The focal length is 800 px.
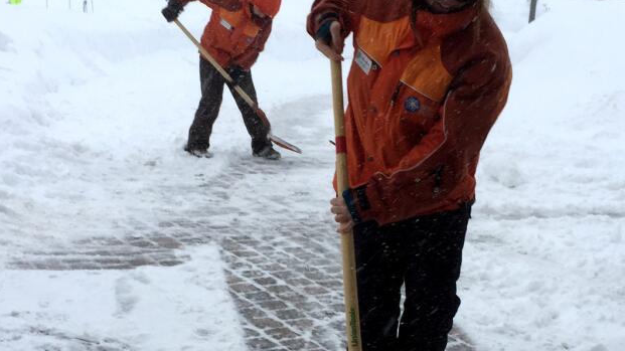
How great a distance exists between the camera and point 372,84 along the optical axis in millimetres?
2813

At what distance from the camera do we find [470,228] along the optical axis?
19.5 ft

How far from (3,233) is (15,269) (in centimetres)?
68

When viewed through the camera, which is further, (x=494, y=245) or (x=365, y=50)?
(x=494, y=245)

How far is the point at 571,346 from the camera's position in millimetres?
3969

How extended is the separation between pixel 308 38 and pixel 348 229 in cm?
2267

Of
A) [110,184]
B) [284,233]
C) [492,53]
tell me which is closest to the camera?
[492,53]

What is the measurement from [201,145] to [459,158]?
584 centimetres

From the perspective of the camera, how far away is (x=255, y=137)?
27.6 feet

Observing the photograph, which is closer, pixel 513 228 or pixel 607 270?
pixel 607 270

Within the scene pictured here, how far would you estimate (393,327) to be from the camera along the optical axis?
3.06 m

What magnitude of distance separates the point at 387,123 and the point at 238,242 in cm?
298

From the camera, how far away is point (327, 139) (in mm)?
10108

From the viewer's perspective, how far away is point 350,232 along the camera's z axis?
2.73m

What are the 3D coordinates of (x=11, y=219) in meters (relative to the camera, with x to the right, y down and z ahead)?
(-2.05, 0.31, 5.54)

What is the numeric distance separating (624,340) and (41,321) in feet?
9.60

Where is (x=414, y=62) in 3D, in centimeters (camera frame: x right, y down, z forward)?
(34, -37, 267)

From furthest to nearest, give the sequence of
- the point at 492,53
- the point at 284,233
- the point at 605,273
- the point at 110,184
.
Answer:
the point at 110,184 → the point at 284,233 → the point at 605,273 → the point at 492,53

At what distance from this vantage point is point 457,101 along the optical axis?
2556mm

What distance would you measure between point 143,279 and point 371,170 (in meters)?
2.24

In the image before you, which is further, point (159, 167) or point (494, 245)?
point (159, 167)

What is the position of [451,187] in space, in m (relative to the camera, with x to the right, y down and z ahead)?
(0.48, 0.04, 2.77)

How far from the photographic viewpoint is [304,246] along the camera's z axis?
18.1 ft
